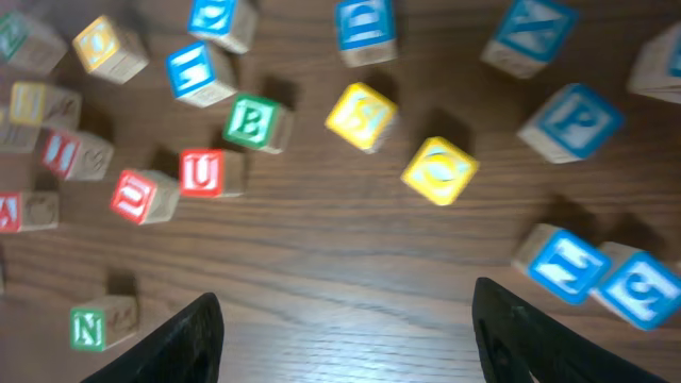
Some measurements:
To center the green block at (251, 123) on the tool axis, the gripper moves 2.2 inches left and 0.7 inches up.
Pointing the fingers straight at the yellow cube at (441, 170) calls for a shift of 2.3 inches right and 0.0 inches up.
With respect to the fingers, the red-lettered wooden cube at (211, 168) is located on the left.
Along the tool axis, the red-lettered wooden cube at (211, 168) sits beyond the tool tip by 5.4 inches.
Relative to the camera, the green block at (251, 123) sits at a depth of 8.6 inches.
